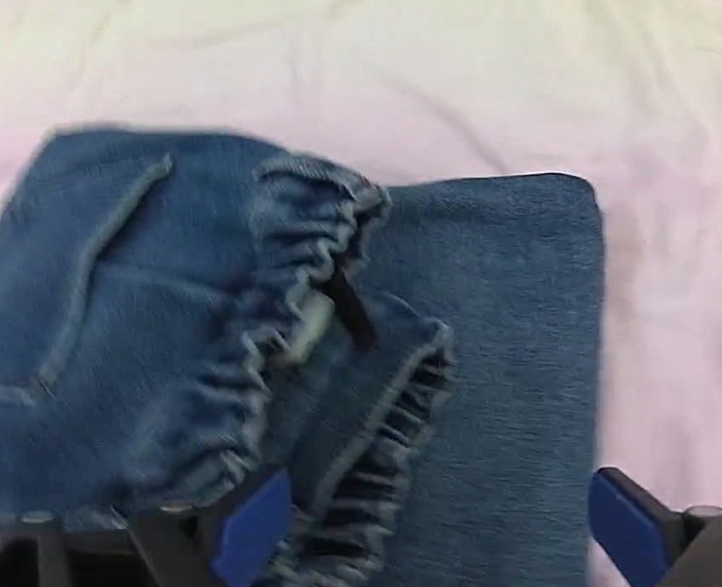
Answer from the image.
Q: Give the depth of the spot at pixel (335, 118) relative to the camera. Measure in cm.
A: I'd say 36.7 cm.
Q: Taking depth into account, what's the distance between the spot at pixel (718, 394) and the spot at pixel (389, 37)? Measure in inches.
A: About 12.0 in, straight-line.
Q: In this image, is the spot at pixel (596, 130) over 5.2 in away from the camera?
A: yes
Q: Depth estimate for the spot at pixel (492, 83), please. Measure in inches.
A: Around 14.2 in.
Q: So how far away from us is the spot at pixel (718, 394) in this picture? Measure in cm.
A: Somewhere near 23.4 cm.
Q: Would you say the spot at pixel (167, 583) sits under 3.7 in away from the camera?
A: yes
